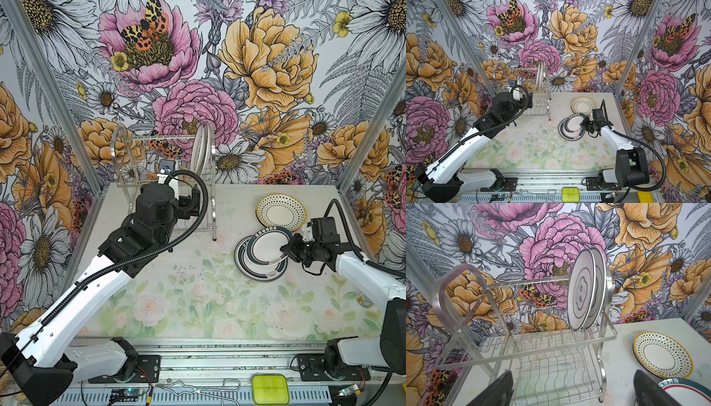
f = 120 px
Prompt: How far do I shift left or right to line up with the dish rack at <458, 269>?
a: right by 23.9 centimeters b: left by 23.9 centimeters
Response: b

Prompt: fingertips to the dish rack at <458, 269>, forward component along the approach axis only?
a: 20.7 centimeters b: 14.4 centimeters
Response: a

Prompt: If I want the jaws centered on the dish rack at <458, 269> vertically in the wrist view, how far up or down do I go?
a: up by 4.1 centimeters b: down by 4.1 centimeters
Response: a

